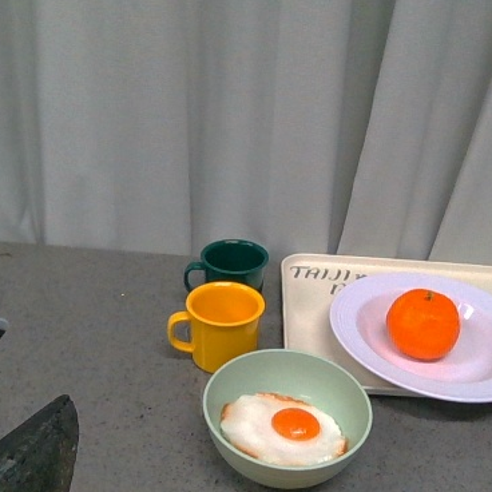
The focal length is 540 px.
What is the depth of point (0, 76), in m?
0.636
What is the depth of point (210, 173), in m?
0.685
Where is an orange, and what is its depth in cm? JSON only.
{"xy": [424, 324], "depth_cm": 54.1}
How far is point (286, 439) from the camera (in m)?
0.432
